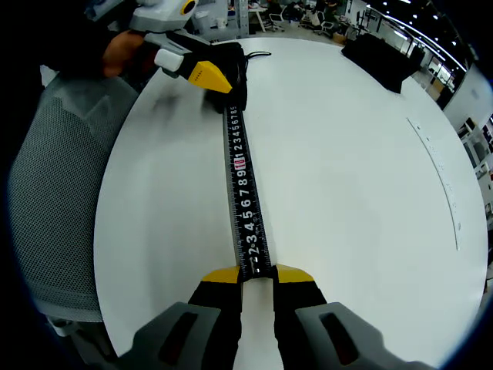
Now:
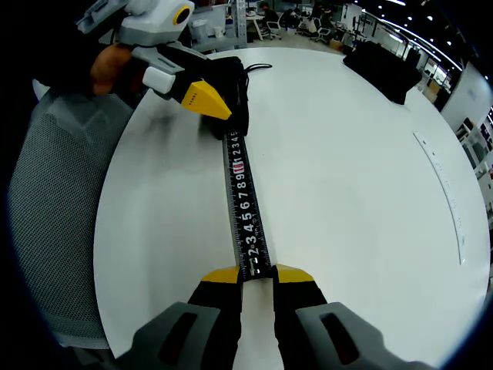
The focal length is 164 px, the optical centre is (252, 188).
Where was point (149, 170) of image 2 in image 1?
[153, 142]
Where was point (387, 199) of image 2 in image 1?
[379, 172]
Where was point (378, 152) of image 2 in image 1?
[370, 131]
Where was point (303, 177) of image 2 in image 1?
[295, 146]
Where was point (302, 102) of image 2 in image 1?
[298, 84]
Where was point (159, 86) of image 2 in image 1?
[169, 65]
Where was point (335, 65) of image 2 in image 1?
[334, 55]
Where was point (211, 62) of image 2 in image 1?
[214, 46]
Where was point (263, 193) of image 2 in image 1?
[259, 157]
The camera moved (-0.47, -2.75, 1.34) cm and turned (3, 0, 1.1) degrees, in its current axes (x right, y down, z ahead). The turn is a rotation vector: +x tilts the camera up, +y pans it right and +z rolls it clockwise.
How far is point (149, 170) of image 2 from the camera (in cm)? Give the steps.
In image 1: (153, 142)
Lens distortion: too large to triangulate
Estimated depth: about 17.6 cm
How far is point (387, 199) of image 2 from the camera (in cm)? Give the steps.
In image 1: (379, 172)
Lens distortion: too large to triangulate
Estimated depth: about 14.4 cm
